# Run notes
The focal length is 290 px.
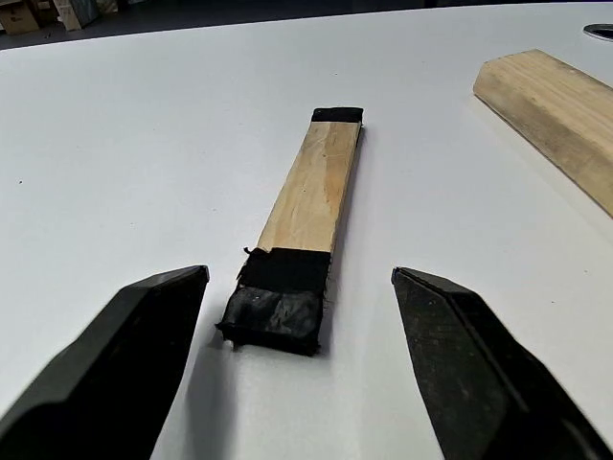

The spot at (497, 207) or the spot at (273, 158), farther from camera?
The spot at (273, 158), by depth.
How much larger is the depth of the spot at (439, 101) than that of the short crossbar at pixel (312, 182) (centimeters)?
Close to 5.7 cm.
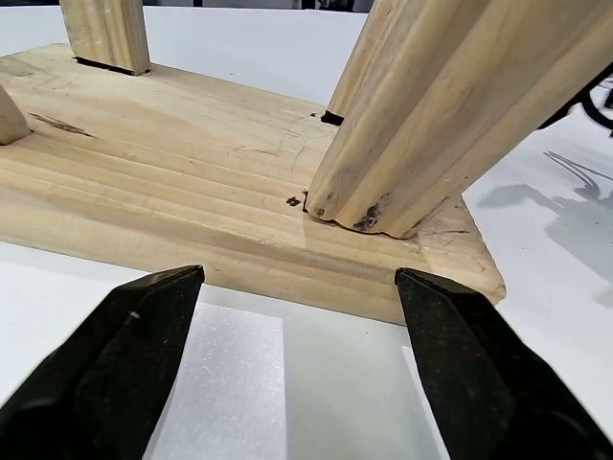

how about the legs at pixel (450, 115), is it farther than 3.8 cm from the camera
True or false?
true
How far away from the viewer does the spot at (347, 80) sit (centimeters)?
Somewhere near 19.0 cm.
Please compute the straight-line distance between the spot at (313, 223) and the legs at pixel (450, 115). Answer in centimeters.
About 5.4 cm apart.
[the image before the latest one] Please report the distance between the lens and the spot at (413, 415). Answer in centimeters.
The spot at (413, 415) sits about 7.7 cm away.
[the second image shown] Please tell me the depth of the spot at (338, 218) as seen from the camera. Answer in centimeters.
The depth is 10.8 cm.
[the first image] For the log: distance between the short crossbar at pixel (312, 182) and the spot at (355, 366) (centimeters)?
Estimated: 7.7 cm.
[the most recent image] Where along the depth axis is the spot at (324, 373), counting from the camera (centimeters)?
10.7 cm from the camera.
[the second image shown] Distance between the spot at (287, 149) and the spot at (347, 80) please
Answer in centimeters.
Roughly 8.1 cm in a straight line.
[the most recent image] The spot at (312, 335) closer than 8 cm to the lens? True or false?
false
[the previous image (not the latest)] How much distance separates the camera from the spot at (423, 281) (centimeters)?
7.8 cm or so.
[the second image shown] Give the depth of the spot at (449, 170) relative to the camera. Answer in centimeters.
Roughly 10.0 cm from the viewpoint.
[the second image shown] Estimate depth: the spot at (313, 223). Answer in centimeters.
10.8 cm or so.
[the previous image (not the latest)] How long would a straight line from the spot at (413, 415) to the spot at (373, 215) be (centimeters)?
Roughly 7.8 cm in a straight line.
